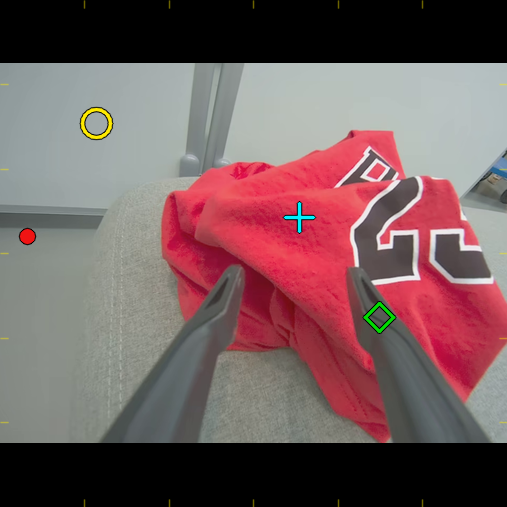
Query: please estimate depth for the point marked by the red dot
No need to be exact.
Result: 0.60 meters.
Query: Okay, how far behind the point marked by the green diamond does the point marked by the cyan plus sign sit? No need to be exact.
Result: 0.05 meters.
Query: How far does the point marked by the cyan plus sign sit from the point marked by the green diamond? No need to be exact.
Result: 0.06 meters.
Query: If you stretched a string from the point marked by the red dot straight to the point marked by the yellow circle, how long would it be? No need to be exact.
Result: 0.31 meters.
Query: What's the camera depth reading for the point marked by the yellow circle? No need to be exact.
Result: 0.48 meters.
